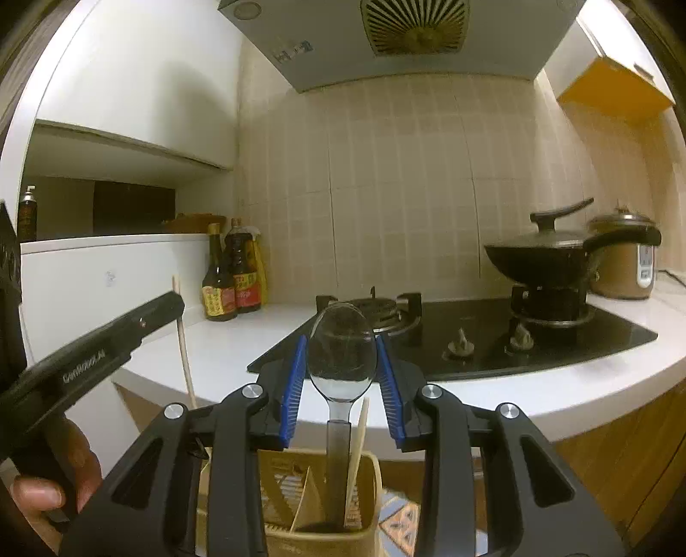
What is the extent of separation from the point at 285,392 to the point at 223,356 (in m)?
0.42

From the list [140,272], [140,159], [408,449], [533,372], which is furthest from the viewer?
[140,159]

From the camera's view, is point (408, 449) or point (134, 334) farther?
point (134, 334)

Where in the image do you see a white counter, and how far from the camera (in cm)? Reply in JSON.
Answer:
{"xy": [215, 343], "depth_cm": 49.4}

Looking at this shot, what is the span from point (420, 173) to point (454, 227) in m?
0.19

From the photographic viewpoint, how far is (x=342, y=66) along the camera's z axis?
2.134 ft

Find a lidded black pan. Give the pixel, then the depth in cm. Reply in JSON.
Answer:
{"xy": [549, 253], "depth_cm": 35.1}

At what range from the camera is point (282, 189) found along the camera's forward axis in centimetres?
84.6

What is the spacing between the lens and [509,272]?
0.48 metres

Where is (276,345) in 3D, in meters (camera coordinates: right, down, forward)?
(-0.121, 0.121, 0.458)

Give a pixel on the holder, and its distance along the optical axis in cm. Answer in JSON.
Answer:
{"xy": [374, 468], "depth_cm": 14.0}

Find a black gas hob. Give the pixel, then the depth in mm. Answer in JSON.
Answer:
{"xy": [472, 326], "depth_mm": 463}

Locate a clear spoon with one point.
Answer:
(342, 351)

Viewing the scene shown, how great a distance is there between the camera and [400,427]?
0.215 feet

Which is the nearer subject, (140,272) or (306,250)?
(140,272)

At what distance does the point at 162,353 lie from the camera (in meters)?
0.43

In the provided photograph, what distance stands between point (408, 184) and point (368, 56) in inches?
17.77

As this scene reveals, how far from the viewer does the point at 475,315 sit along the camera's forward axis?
524 millimetres

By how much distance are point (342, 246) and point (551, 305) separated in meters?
0.61

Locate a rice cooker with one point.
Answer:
(627, 257)

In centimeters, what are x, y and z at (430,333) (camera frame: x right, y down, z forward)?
(16.1, 10.1, 45.8)

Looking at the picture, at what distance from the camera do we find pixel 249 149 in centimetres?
85.4

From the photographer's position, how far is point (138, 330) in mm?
109
